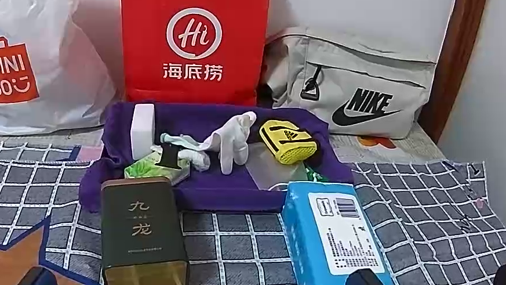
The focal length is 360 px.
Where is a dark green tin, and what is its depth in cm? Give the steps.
Location: (144, 238)
Endpoints: (101, 242), (183, 235)
Span in the image = sqrt((183 - 101)^2 + (242 - 235)^2) = 82 px
Actual span ≈ 7.9 cm
Distance from the camera = focal length * actual span / span in the image = 360 * 7.9 / 82 = 34.7 cm
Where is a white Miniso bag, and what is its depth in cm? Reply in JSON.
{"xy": [22, 40], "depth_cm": 41.9}
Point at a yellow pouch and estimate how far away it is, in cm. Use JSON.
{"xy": [288, 141], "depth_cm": 50.4}
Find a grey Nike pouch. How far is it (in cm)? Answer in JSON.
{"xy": [358, 86], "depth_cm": 57.3}
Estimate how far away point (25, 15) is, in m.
0.40
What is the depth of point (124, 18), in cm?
51.0
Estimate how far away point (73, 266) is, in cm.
36.1
